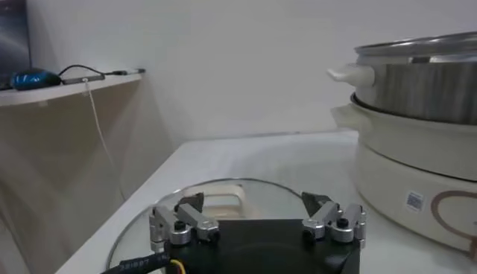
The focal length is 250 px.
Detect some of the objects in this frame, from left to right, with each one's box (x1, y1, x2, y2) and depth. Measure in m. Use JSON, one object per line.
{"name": "white wall shelf", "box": [0, 74, 142, 106], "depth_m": 0.391}
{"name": "blue computer mouse", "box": [10, 68, 61, 91], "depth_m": 0.449}
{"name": "glass pot lid", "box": [107, 178, 308, 269], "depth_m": 0.320}
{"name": "metal steamer pot", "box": [328, 32, 477, 125], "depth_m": 0.229}
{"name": "white electric cooker", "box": [328, 32, 477, 261], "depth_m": 0.253}
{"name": "glass pot lid", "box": [355, 32, 477, 57], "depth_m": 0.207}

